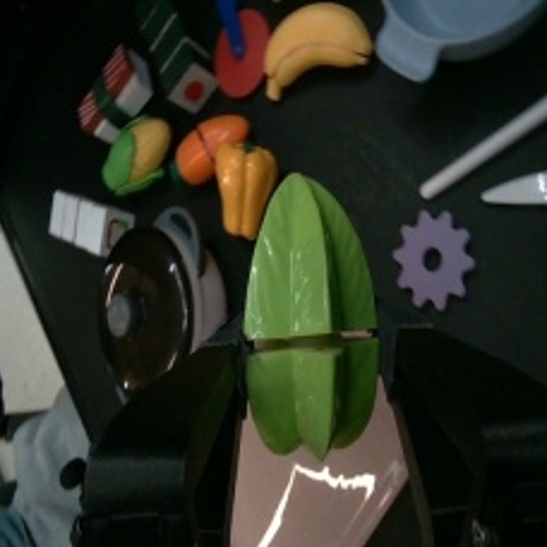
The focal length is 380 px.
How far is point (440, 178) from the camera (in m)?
0.265
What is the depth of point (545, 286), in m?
0.241
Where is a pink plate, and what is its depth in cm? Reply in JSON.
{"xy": [293, 521], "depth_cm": 32.0}
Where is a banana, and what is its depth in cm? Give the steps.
Pixel: (320, 41)
Endpoints: (265, 63), (362, 23)
Span in pixels = sqrt((362 - 265)^2 + (63 - 23)^2) = 105 px
Physical span ≈ 8.3 cm
Depth = focal length * physical span / span in pixels = 380 * 8.3 / 105 = 30.0 cm
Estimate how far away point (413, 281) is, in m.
0.272
